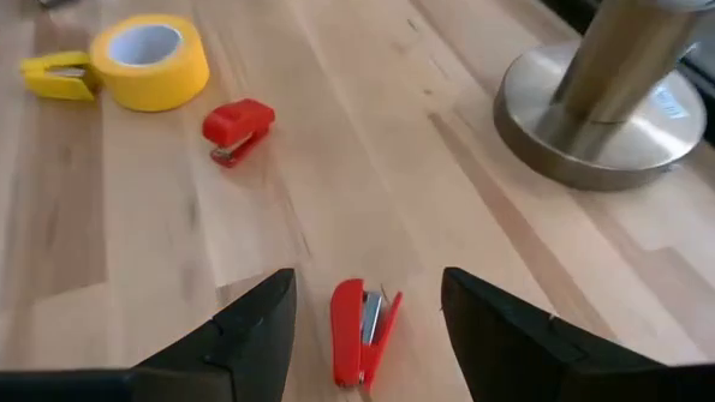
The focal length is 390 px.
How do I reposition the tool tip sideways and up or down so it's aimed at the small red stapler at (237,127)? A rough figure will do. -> Needs 0.06 metres left and 0.03 metres up to point at the small red stapler at (237,127).
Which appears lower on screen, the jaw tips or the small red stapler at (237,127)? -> In the shot, the jaw tips appear lower than the small red stapler at (237,127).
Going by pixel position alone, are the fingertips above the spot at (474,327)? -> Yes.
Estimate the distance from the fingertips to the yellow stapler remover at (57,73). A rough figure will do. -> I'd put it at 0.23 metres.
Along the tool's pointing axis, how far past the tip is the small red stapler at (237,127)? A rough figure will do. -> Roughly 0.10 metres.
